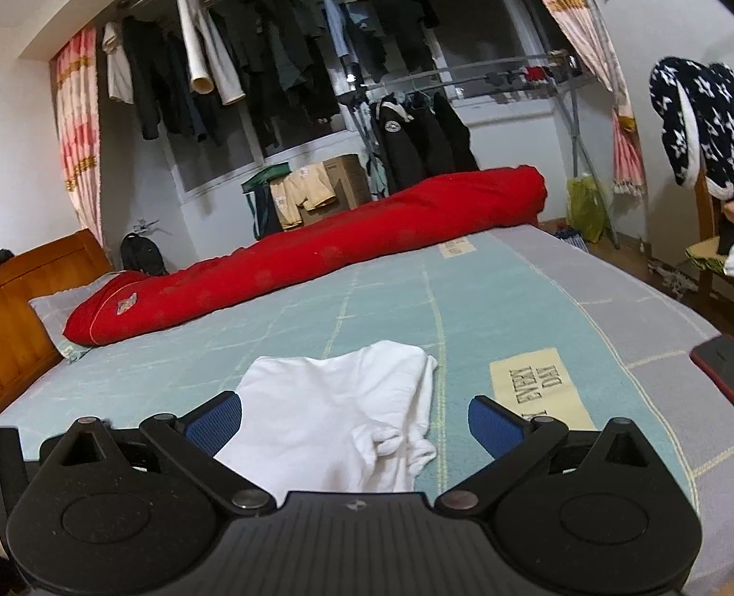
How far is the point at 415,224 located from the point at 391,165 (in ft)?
2.804

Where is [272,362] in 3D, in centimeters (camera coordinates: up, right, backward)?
(-8.1, -12.0, -43.3)

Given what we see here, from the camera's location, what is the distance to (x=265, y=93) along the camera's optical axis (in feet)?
7.388

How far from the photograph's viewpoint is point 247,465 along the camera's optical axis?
0.275 metres

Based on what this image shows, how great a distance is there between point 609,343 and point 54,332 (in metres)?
1.742

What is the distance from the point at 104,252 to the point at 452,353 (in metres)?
1.988

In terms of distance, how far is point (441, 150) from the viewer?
191.0 cm

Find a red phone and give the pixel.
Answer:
(725, 369)

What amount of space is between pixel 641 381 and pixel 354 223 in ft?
2.495

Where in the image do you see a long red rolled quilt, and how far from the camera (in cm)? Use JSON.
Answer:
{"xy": [320, 254], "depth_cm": 88.0}

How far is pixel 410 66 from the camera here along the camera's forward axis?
7.087ft

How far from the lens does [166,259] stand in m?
2.289

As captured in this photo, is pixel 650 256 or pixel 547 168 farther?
pixel 547 168

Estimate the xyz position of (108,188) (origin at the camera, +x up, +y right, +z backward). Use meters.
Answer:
(0.736, -1.659, -1.778)

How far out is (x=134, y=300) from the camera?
1060 mm

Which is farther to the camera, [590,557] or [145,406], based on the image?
[145,406]

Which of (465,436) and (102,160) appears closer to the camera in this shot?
(465,436)

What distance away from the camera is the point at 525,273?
0.537m

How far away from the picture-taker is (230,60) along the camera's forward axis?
160.9 cm

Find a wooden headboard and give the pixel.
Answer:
[16, 296]
